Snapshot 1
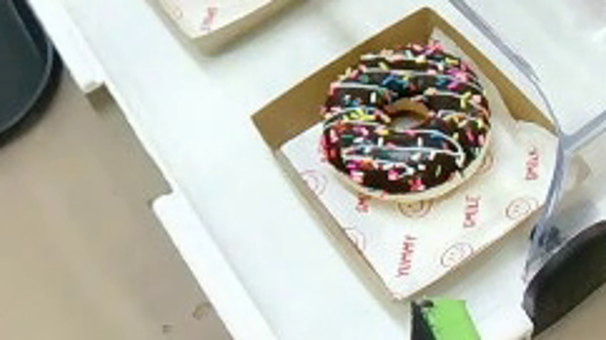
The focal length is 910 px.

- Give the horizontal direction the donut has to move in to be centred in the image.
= left
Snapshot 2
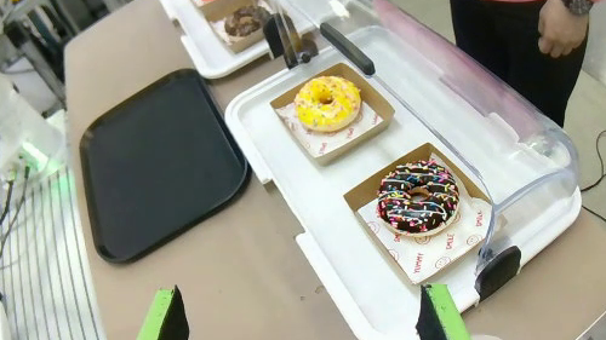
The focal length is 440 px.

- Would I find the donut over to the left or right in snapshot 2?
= right
